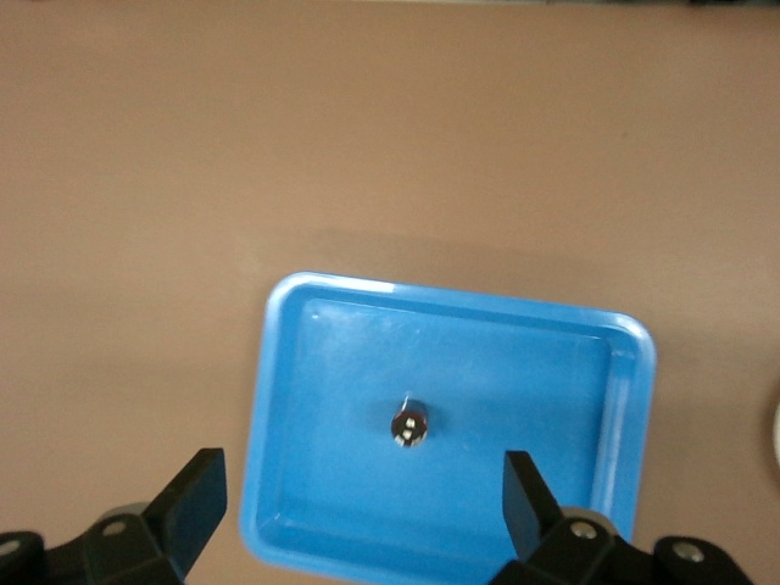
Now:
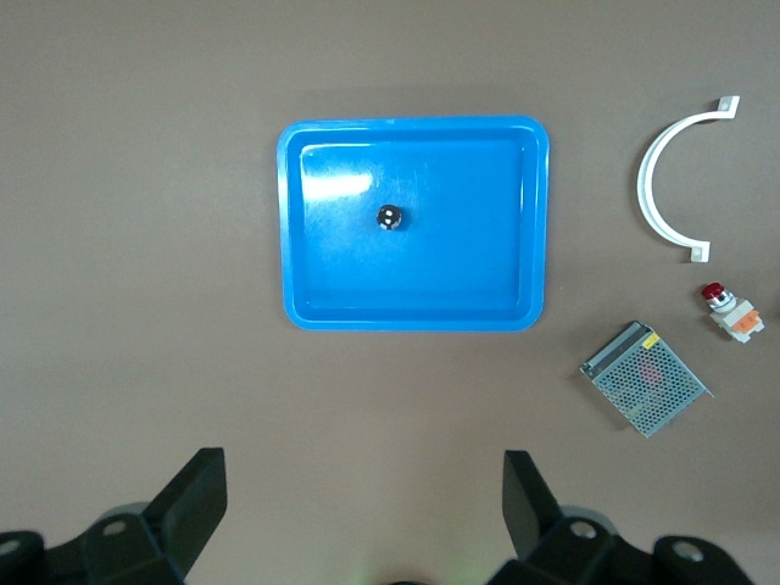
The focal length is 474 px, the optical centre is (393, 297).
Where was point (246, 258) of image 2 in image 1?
[203, 436]
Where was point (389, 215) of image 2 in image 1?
[410, 426]
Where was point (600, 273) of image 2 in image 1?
hidden
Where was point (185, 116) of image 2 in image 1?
[159, 236]
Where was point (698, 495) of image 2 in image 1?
out of view
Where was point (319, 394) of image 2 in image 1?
out of view
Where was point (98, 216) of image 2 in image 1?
[18, 344]
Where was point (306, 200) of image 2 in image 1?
[298, 372]
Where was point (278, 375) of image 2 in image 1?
out of view
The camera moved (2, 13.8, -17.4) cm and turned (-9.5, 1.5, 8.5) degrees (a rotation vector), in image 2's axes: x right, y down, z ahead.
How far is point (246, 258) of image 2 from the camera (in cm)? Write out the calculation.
In image 1: (203, 436)
Lens distortion: small
Corrected for the turn = (203, 436) rotated by (9.5, -1.5, -8.5) degrees = (212, 381)
Shift in y = 381 - 258 = 123 px
Pixels from centre = 381 - 297 = 84 px
Depth = (focal length * move down - pixels from centre * move ahead) / shift = (474 * 13.8 - 84 * (-17.4)) / 123 = (6541.2 - (-1461.6)) / 123 = 8002.8 / 123 = 65.1 cm
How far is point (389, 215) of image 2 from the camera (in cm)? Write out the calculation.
In image 1: (410, 426)
Lens distortion: small
Corrected for the turn = (410, 426) rotated by (9.5, -1.5, -8.5) degrees = (410, 342)
Shift in y = 342 - 215 = 127 px
Pixels from centre = 342 - 297 = 45 px
Depth = (focal length * move down - pixels from centre * move ahead) / shift = (474 * 13.8 - 45 * (-17.4)) / 127 = (6541.2 - (-783)) / 127 = 7324.2 / 127 = 57.7 cm
